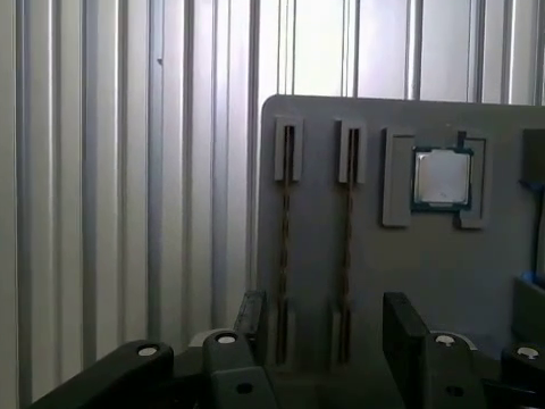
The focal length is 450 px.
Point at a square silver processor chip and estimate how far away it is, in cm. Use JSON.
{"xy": [441, 182], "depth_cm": 26.1}
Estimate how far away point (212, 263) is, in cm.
27.9
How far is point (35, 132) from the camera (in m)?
0.272
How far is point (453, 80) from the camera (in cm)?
27.7
